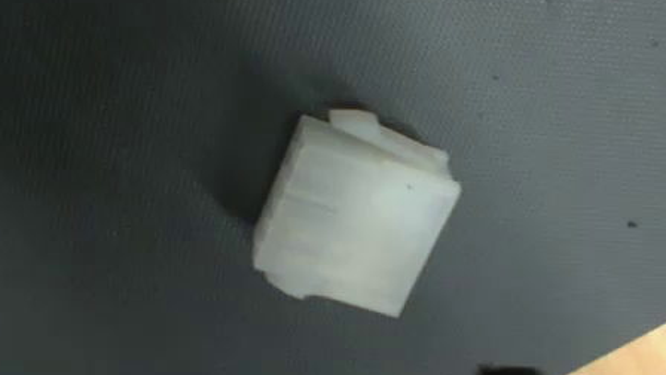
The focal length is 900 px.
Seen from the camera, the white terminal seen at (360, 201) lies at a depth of 14cm.
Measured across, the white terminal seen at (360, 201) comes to 3cm.
